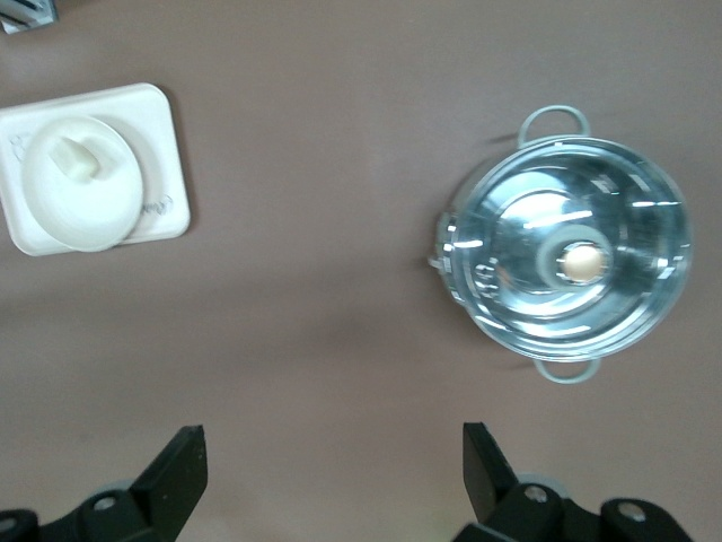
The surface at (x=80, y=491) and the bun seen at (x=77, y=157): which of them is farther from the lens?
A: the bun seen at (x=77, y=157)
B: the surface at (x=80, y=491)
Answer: B
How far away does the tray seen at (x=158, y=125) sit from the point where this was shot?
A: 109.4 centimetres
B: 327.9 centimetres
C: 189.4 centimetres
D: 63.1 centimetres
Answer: D
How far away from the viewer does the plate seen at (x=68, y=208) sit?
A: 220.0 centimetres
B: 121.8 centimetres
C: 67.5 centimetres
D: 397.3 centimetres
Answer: C
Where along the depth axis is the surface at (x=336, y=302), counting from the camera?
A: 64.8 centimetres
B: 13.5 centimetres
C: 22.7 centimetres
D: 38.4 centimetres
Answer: A
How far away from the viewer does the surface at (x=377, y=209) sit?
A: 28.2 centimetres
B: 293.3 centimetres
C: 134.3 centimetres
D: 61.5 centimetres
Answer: D
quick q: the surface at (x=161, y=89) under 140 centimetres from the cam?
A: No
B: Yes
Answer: B
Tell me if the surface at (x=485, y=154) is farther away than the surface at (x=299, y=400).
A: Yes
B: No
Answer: B
